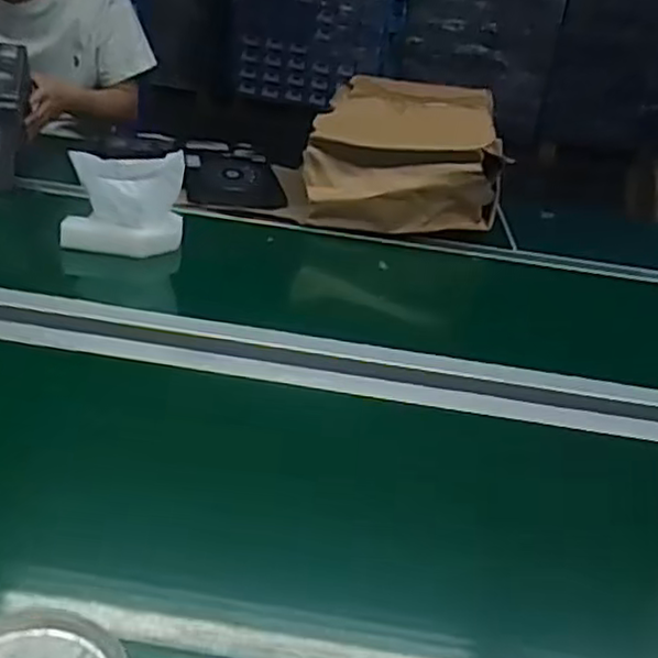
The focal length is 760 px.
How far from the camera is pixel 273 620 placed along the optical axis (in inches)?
22.18

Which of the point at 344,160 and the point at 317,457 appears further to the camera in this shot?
the point at 344,160

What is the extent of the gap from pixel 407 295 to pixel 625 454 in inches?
21.79

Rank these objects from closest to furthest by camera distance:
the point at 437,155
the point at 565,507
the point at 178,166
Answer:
the point at 565,507 → the point at 178,166 → the point at 437,155

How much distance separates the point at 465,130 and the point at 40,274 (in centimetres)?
82.8

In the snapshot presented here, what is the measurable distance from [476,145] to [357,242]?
247mm

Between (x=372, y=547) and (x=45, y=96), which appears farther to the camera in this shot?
(x=45, y=96)

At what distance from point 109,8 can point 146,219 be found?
699 mm

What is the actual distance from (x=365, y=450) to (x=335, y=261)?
42.5 centimetres

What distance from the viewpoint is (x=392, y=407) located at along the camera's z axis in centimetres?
92.5

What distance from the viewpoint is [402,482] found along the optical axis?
91.0 centimetres

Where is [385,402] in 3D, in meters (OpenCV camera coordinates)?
(0.069, 0.089, 0.928)

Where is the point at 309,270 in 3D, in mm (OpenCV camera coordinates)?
(-32, -99, 1267)

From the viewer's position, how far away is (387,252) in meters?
1.246

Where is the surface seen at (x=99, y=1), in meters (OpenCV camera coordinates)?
(-0.474, -0.676, 1.553)

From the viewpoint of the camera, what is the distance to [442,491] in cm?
88.8

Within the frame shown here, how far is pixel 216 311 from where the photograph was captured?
1258 mm

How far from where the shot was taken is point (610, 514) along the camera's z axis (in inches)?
30.41

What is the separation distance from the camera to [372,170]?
1.238 metres

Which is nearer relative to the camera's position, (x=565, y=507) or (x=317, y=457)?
(x=565, y=507)

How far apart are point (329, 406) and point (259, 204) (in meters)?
0.531

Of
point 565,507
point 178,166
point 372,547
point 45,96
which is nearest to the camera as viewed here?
point 565,507

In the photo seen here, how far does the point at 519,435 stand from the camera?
2.800 ft
